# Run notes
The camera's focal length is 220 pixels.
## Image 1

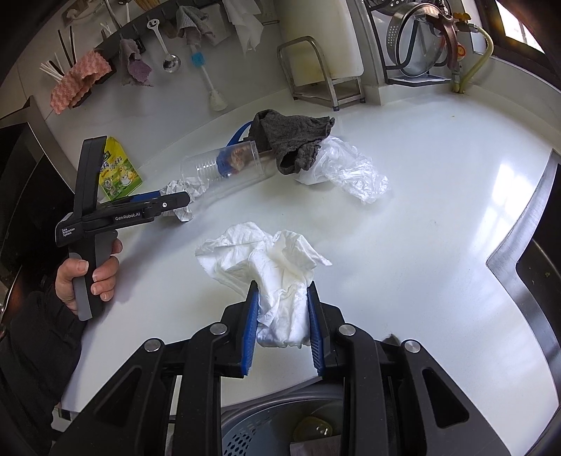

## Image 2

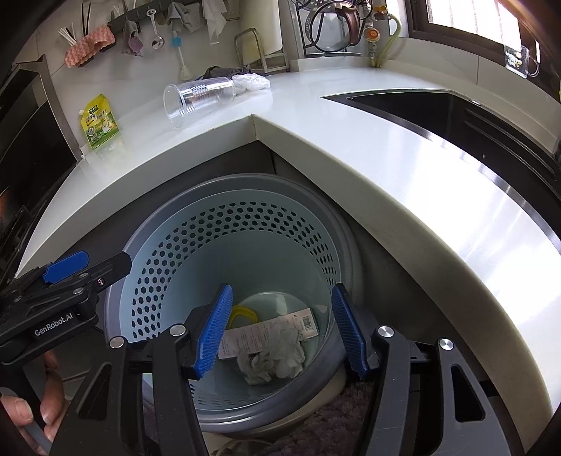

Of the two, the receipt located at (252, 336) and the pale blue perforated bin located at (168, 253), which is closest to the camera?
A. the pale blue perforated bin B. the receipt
A

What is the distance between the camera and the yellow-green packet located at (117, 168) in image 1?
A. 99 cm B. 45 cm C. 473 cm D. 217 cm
B

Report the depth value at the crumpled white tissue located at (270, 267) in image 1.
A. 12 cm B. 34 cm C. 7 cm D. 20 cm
A

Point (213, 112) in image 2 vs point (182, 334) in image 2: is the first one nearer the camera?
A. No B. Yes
A

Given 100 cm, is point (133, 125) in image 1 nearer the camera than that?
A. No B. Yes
B

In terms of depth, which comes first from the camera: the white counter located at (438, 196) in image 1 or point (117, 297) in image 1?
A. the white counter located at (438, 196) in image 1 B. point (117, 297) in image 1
A

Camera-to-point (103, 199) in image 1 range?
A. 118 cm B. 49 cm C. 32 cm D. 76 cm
B

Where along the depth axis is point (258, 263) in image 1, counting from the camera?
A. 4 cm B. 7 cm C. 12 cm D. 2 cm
C

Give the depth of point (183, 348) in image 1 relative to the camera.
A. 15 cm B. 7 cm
B

